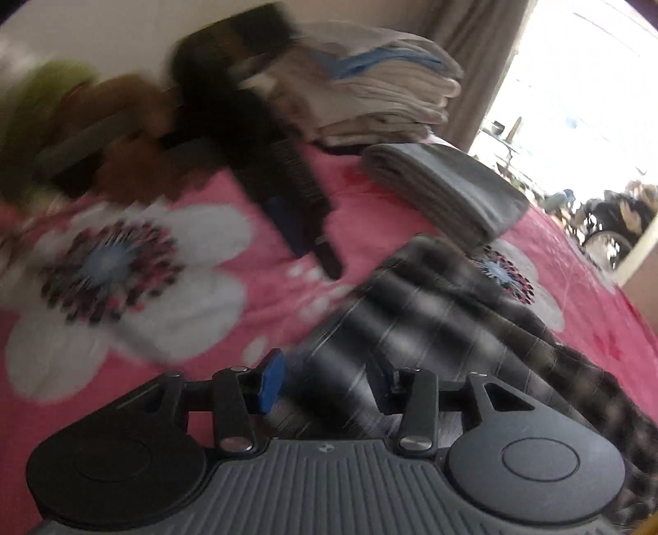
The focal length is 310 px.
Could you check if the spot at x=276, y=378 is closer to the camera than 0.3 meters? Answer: Yes
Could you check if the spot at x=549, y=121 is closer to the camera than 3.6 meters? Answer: Yes
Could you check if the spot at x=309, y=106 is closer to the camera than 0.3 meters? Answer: No
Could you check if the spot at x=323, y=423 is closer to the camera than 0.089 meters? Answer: No
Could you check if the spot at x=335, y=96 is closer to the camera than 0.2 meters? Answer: No
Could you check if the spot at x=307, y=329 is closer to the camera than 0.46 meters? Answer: Yes
